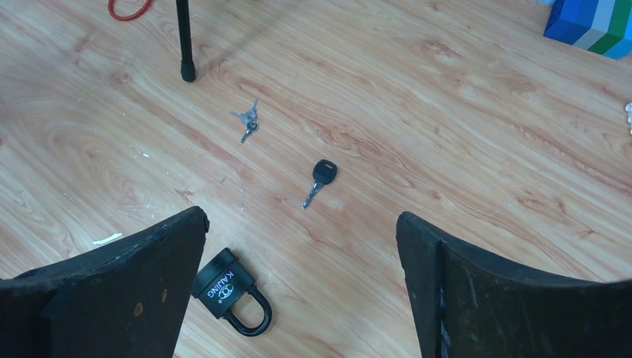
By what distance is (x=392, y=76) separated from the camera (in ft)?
1.379

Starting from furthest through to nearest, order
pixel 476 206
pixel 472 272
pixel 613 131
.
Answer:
1. pixel 613 131
2. pixel 476 206
3. pixel 472 272

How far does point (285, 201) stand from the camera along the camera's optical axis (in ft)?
1.223

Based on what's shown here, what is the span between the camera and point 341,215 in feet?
1.200

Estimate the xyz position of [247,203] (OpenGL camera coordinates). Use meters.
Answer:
(-0.076, -0.031, -0.373)

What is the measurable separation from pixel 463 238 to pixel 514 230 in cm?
5.9

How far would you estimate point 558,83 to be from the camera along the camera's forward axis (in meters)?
0.411

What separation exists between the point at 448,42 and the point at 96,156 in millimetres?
484

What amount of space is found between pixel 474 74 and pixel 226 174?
34.4 centimetres

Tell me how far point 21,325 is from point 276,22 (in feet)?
1.526

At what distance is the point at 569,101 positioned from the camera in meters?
0.403

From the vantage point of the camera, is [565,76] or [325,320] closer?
[325,320]

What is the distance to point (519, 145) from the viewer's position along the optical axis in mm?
386

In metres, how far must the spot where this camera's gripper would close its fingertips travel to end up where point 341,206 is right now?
0.224

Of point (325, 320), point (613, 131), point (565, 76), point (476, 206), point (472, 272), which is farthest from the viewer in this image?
point (565, 76)

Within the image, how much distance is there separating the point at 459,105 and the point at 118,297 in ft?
1.372

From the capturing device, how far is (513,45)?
1.412ft

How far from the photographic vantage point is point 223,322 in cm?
33.5

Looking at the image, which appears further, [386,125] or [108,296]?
[386,125]

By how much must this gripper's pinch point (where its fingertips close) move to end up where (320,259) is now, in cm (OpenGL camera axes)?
(1.4, -7.3, -20.2)

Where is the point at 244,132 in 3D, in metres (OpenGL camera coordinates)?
(-0.086, 0.056, -0.401)

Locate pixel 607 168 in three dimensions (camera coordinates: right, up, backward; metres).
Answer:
(0.349, 0.010, -0.375)

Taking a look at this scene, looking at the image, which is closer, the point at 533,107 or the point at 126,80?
the point at 533,107

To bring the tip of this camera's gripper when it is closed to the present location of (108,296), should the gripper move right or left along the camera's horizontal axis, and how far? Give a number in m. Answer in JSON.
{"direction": "left", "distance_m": 0.045}

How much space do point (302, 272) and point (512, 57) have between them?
0.392m

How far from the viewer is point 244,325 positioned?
333mm

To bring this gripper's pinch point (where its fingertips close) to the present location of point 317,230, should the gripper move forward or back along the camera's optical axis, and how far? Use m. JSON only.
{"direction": "forward", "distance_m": 0.212}
